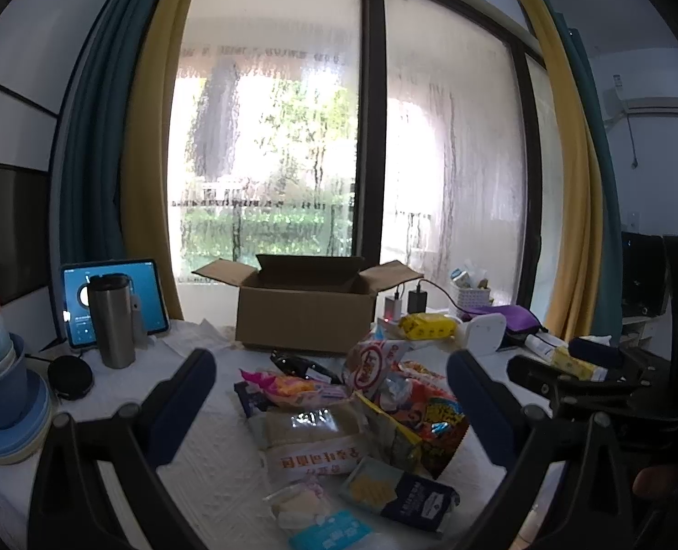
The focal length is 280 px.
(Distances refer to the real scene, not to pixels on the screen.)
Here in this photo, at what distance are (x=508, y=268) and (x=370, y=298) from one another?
0.864 meters

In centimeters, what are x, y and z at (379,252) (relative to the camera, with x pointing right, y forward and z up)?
(11.9, 82.4, 6.6)

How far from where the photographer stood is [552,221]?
1108mm

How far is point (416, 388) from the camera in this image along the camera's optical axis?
30.2 cm

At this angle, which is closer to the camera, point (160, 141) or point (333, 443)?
point (333, 443)

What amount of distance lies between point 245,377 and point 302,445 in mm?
113

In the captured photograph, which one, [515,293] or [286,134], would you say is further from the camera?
[515,293]

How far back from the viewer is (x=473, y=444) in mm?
294

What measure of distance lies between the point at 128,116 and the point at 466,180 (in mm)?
1049

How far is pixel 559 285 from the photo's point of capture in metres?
0.902

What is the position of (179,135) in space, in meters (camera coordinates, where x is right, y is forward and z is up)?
(-0.448, 0.627, 0.398)

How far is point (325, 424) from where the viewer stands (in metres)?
0.284

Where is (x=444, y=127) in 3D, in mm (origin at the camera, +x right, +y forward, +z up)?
(374, 830, 513)

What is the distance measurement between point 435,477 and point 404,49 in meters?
1.131

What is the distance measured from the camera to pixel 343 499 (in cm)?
21.3

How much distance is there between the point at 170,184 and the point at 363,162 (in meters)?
0.561

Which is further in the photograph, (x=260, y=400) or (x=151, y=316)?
(x=151, y=316)

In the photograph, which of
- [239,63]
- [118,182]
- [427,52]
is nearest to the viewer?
[118,182]

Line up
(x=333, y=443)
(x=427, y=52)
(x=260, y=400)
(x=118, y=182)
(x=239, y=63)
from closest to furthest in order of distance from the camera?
(x=333, y=443), (x=260, y=400), (x=118, y=182), (x=239, y=63), (x=427, y=52)

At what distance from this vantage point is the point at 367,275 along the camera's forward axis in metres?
0.715

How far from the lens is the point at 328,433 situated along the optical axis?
0.275 meters

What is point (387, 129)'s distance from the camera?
2.525 feet

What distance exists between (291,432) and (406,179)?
0.775 meters
